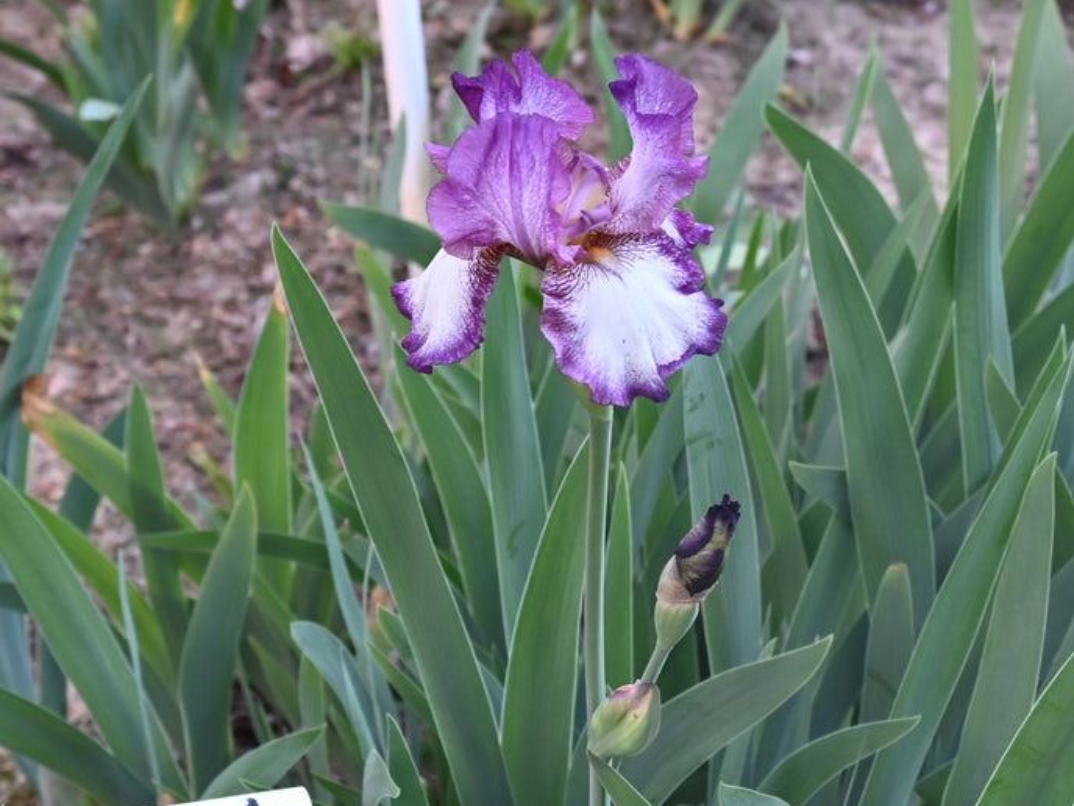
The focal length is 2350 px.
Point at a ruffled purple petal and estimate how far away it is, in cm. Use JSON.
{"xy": [654, 147], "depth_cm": 74.9}
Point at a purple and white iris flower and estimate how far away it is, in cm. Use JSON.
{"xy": [572, 228], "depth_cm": 74.9}
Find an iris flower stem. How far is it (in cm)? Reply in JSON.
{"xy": [598, 797], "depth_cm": 85.2}
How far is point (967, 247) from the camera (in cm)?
114.9
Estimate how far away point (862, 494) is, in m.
1.076
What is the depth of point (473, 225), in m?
0.753
